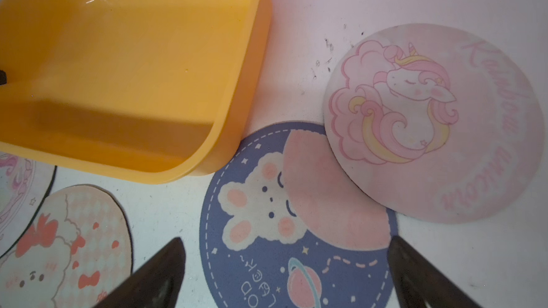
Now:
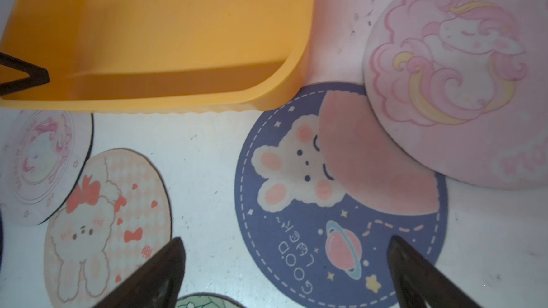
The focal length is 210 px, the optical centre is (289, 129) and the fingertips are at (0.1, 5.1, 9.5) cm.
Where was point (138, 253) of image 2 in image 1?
[92, 300]
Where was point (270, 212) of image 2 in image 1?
[234, 250]
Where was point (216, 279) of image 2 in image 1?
out of view
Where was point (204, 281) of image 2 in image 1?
out of view
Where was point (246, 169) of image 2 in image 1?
[212, 206]
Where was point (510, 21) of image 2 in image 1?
[443, 73]
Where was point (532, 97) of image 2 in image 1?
[463, 140]
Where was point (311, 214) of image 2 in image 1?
[274, 251]
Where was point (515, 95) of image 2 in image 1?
[450, 137]
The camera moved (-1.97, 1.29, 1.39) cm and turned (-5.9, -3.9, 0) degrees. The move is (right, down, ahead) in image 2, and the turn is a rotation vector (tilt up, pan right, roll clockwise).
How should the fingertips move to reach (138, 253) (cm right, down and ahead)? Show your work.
Same point in image 1: (92, 300)
Lens distortion: small
Without the rotation = (92, 300) rotated by (5.9, 3.9, 0) degrees = (130, 259)
Disparity in x = 130 - 138 = -8 px, too small to triangulate
Depth ~ 21.5 cm
Right of the camera ~ -15.6 cm
Down from the camera ~ 11.9 cm
Offset = (right, down, depth) - fingertips = (-15.6, 11.9, 21.5) - (0.1, 5.1, 9.5) = (-15.7, 6.8, 12.0) cm
Between the fingers? no
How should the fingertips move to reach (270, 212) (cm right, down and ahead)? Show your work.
Same point in image 1: (234, 250)
Lens distortion: small
Without the rotation = (234, 250) rotated by (5.9, 3.9, 0) degrees = (251, 221)
Disparity in x = 251 - 270 = -19 px
Pixels from centre = 251 - 289 = -38 px
Depth = (focal length * move right - pixels from centre * move ahead) / disparity = (210 * (-1.97) - (-38) * 1.39) / (-19) = (-413.7 - (-52.82)) / (-19) = -360.88 / (-19) = 19.0 cm
Right of the camera ~ -1.8 cm
Down from the camera ~ 7.0 cm
Offset = (right, down, depth) - fingertips = (-1.8, 7.0, 19.0) - (0.1, 5.1, 9.5) = (-1.9, 1.9, 9.5) cm
Between the fingers? no
